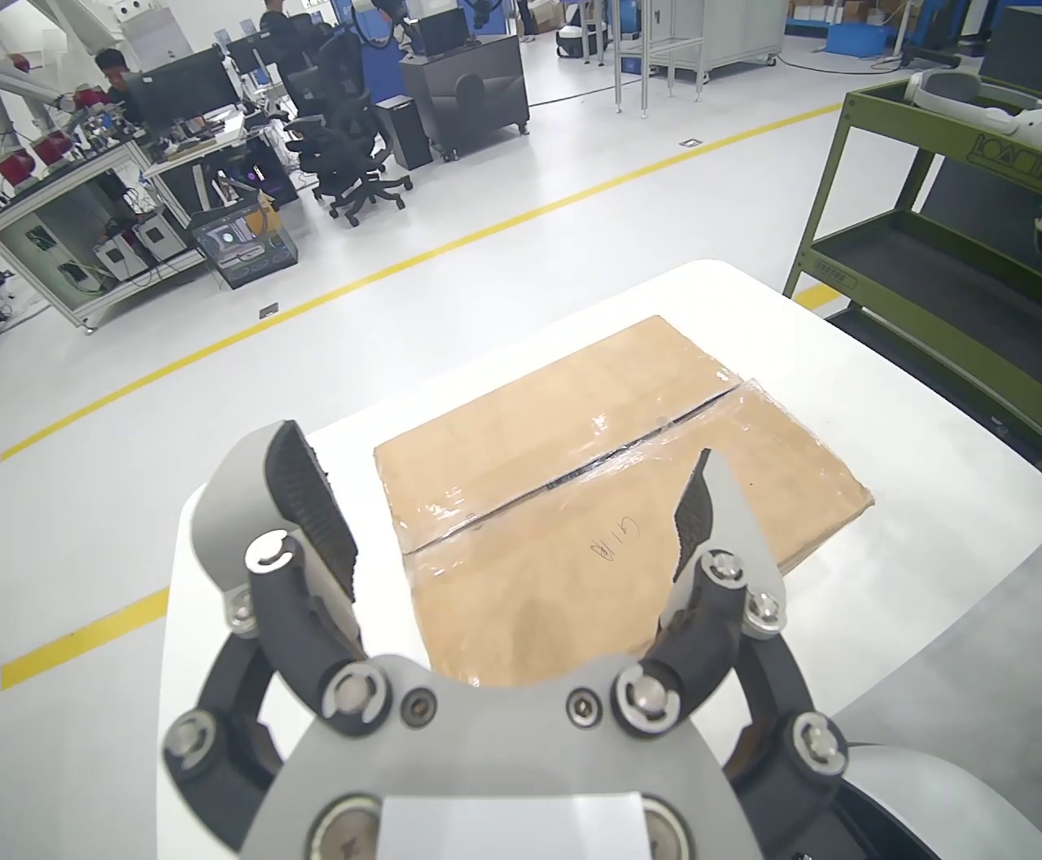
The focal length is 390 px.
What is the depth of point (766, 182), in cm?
206.9
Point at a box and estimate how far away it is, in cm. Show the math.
Location: (533, 502)
Endpoints: (413, 594), (790, 417)
Size in pixels = sqrt((790 - 413)^2 + (594 - 417)^2) = 416 px
Real size ≈ 30.5 cm
Depth = focal length * real size / size in pixels = 390 * 30.5 / 416 = 28.6 cm
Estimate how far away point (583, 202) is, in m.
2.279
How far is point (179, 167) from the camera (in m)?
2.232
